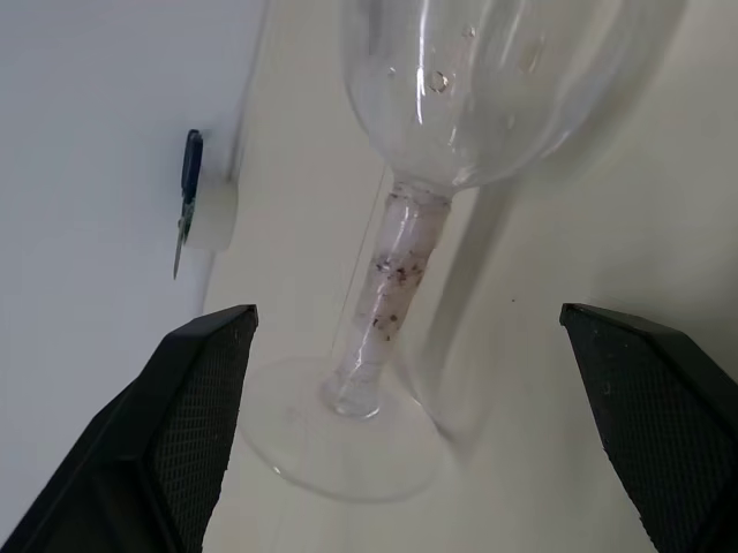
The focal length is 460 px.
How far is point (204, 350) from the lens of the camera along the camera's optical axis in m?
0.072

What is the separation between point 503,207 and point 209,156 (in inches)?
18.00

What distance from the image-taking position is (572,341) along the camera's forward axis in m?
0.097

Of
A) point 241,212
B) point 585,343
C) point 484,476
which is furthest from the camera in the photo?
point 241,212

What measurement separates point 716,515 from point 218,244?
0.480 meters

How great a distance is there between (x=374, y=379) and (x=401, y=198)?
7.7 cm

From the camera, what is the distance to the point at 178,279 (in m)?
0.579

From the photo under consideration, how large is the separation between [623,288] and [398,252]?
56 mm

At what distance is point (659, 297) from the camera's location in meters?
0.096

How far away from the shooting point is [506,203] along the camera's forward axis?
5.44 inches

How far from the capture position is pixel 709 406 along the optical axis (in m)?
0.062

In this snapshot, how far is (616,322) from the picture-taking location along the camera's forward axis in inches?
3.30

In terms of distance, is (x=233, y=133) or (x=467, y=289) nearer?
(x=467, y=289)

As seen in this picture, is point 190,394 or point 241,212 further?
point 241,212

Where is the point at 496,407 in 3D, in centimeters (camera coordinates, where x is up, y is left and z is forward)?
(-3.9, -4.1, 13.8)

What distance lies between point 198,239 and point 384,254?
0.389m

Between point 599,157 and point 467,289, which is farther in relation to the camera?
point 467,289

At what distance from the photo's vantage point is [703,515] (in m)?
0.063

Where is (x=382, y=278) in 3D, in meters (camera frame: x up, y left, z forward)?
(0.000, -0.006, 0.134)

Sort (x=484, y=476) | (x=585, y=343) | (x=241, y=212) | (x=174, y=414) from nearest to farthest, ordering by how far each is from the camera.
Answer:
(x=174, y=414), (x=585, y=343), (x=484, y=476), (x=241, y=212)

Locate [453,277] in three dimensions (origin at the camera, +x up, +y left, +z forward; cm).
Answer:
(0.0, -3.2, 16.1)

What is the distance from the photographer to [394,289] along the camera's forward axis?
0.443 ft
